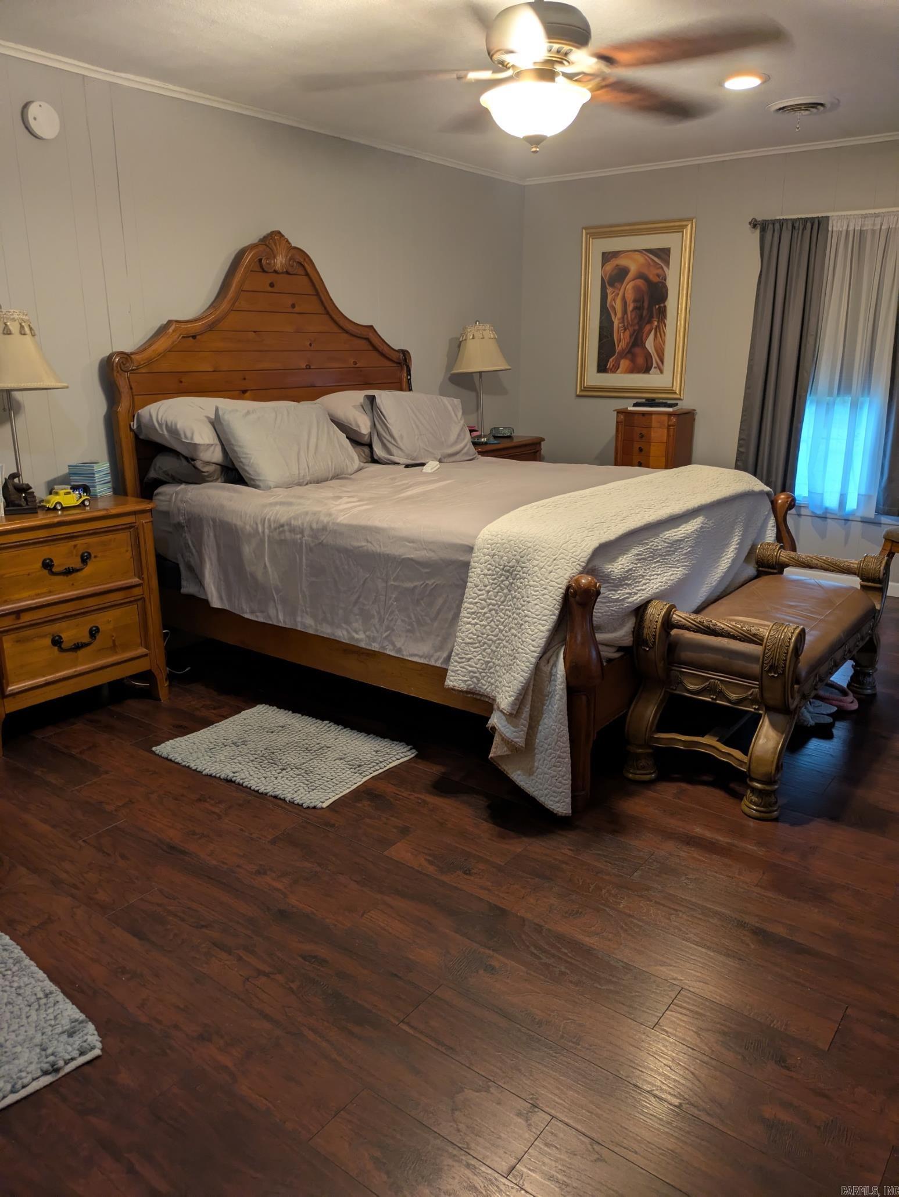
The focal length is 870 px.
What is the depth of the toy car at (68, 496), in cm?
339.2
